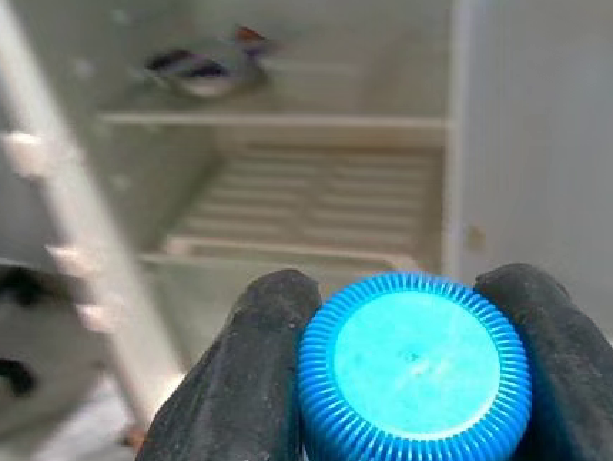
Give the depth of the spot at pixel (74,277) relative to the camera.
Estimated at 0.649 m.
Give the depth of the spot at pixel (23,163) relative to the camera.
Estimated at 0.572 m.
Give the depth of the spot at pixel (308,154) relative to the camera.
Estimated at 0.871 m.
Give the depth of the spot at pixel (555,47) relative to the camera.
Estimated at 0.259 m.
Give the depth of the spot at pixel (519,106) relative to the camera.
Estimated at 0.280 m.
Give the depth of the spot at pixel (274,289) relative to the camera.
Estimated at 0.084 m.
How far is it from the spot at pixel (519,106) over to the spot at pixel (274,289)?
That's roughly 0.236 m.
How far off is the spot at pixel (23,163) from the spot at pixel (74,277)?
Just about 0.141 m.
